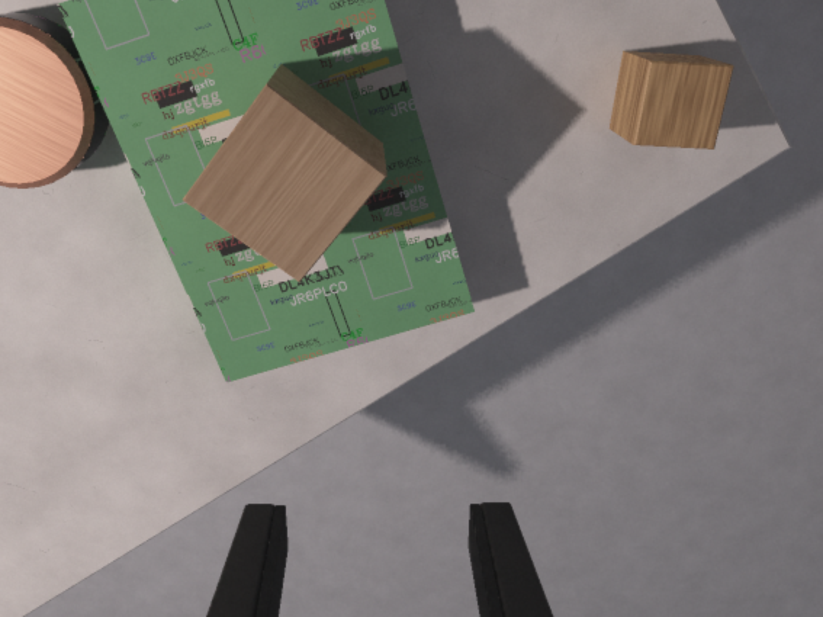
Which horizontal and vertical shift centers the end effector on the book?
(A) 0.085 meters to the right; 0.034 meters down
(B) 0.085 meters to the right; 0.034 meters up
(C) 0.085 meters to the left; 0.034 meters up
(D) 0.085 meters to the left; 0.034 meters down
C
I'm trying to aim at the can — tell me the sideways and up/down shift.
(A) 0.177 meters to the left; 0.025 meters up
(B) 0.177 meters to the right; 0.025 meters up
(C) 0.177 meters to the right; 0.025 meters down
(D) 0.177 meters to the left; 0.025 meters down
A
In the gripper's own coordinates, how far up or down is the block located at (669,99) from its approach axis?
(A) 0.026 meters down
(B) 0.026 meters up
B
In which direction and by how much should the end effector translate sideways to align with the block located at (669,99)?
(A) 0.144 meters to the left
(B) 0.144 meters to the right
B
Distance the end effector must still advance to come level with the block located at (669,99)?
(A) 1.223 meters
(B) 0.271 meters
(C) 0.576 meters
B
